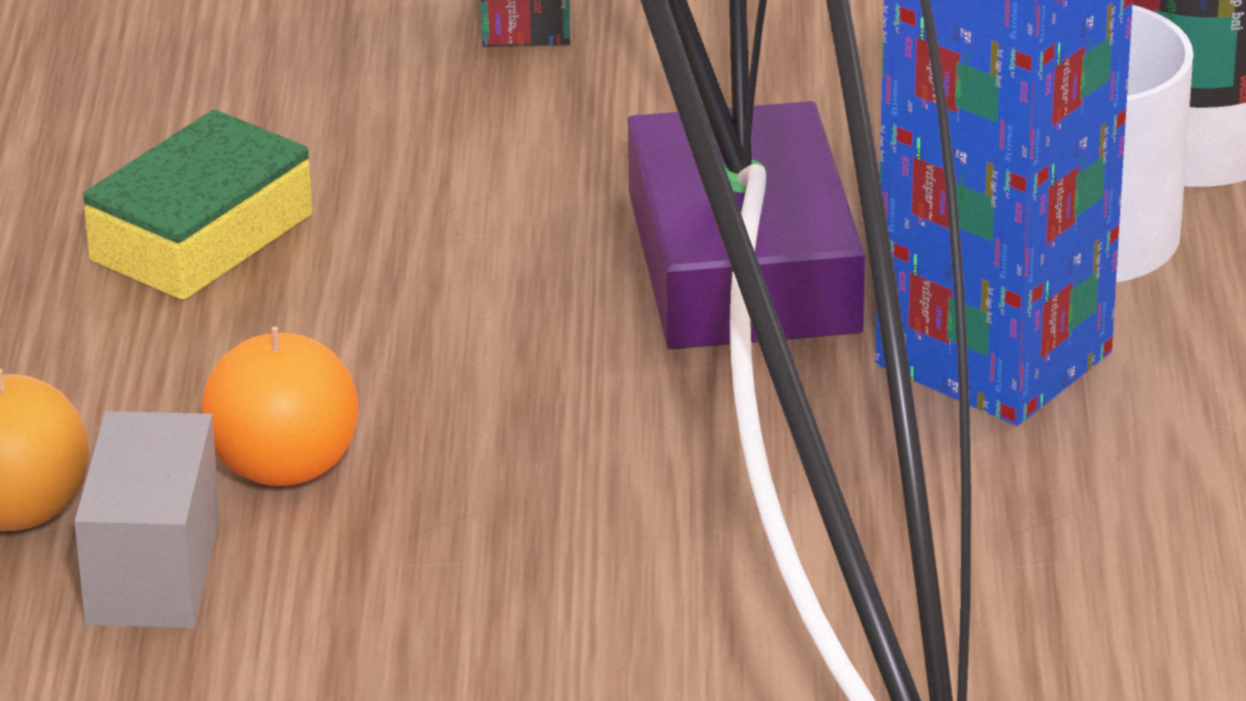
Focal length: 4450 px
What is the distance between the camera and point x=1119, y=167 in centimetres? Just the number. 177
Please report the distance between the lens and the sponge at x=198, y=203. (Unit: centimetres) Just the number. 187
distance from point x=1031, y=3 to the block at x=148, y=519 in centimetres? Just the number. 38
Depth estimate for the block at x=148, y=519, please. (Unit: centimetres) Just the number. 166
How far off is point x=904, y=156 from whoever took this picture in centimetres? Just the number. 176
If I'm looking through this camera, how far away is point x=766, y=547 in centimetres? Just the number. 172
